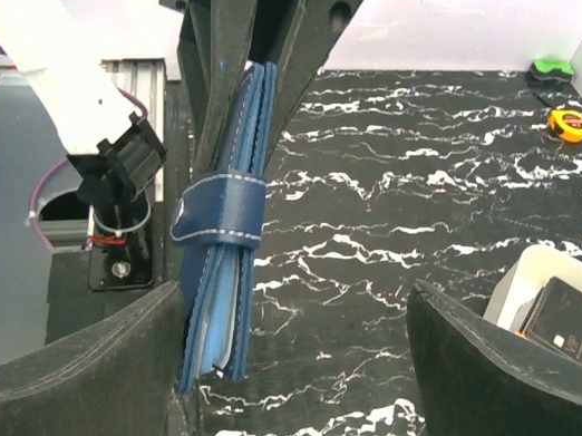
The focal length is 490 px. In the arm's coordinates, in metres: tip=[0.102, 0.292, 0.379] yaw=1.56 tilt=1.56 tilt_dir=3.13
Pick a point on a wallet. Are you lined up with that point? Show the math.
Wallet: at (219, 211)
Spot straight below the gripper: below the picture
Offset right in the picture ~ -0.019 m
Offset up in the picture ~ 0.011 m
Picture right, in the arm's axes = (cos(yaw), sin(yaw)) = (cos(1.56), sin(1.56)) = (0.011, 1.000)
Picture up, in the arm's axes = (-sin(yaw), cos(yaw)) = (-1.000, 0.011)
Move = offset right * picture right + offset up * picture up = -0.019 * (0.011, 1.000) + 0.011 * (-1.000, 0.011) = (-0.011, -0.019) m
Target = tip + move = (0.102, 0.292) + (-0.011, -0.019) = (0.091, 0.273) m
Distance to move = sqrt((-0.011)**2 + (-0.019)**2) = 0.022 m
Lined up (within 0.02 m)? 0.022 >= 0.02, so no
